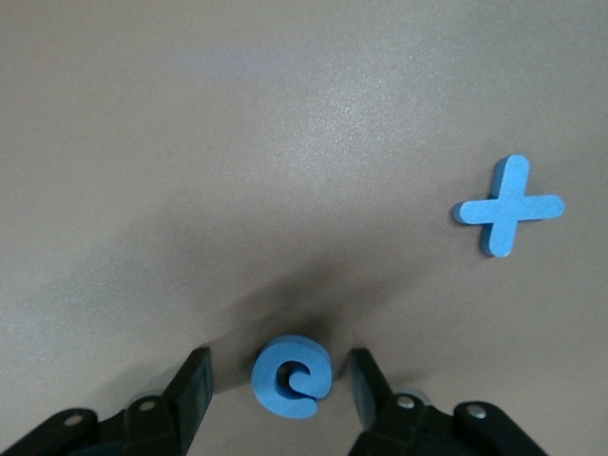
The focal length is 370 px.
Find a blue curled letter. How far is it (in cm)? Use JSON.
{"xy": [292, 376], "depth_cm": 14.6}
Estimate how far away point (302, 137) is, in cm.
13.9
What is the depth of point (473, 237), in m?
0.143
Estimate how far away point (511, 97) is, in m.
0.137
